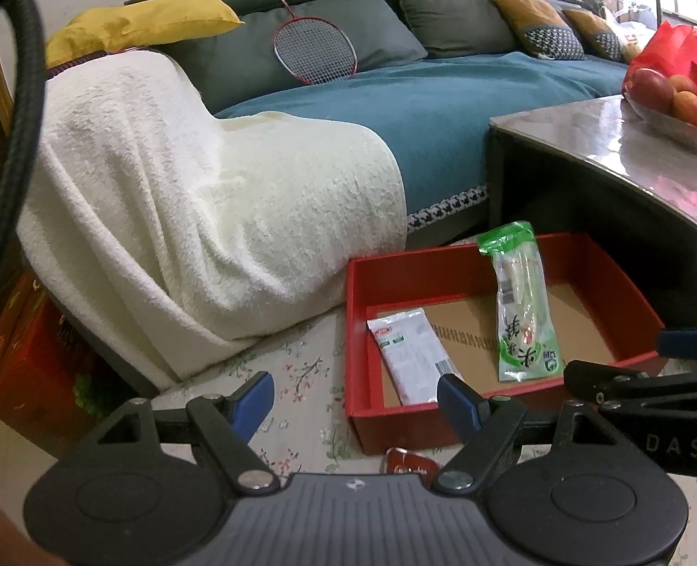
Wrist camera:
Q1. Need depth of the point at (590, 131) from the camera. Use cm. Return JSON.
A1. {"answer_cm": 32}

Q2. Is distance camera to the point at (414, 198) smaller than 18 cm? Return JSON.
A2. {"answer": false}

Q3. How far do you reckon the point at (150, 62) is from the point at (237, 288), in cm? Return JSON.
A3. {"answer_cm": 31}

